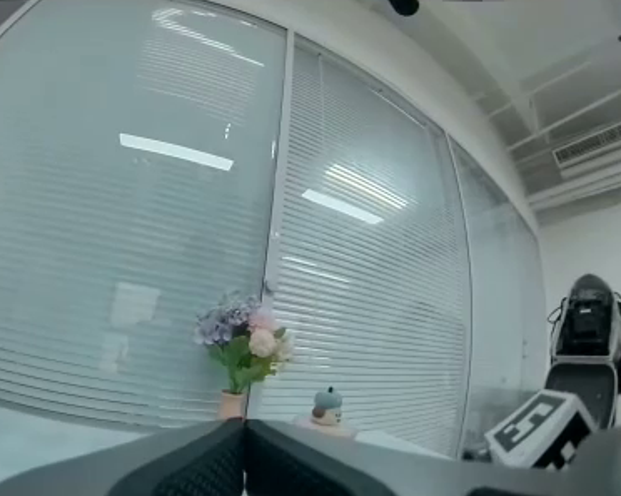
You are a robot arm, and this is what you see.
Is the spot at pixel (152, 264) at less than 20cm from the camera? No
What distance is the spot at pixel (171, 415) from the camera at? Approximately 41.0cm
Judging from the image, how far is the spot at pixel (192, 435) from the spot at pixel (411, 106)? Approximately 174.2cm
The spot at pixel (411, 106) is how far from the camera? Approximately 142.3cm
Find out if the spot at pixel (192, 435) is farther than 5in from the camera No
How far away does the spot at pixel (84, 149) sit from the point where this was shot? Approximately 45.9cm
